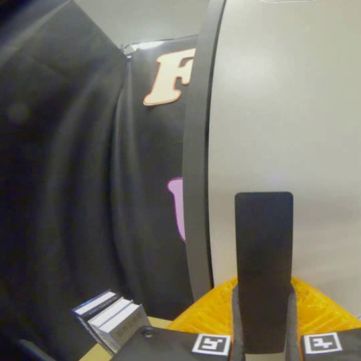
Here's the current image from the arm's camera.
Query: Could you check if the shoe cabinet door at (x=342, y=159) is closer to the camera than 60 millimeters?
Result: No
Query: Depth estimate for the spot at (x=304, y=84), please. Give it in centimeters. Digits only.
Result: 13.1
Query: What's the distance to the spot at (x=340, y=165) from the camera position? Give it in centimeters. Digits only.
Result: 11.9
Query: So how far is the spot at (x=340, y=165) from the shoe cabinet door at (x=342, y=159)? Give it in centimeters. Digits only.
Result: 0.5
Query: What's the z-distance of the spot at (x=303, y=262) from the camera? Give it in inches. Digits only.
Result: 5.0
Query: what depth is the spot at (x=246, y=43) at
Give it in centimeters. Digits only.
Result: 15.3
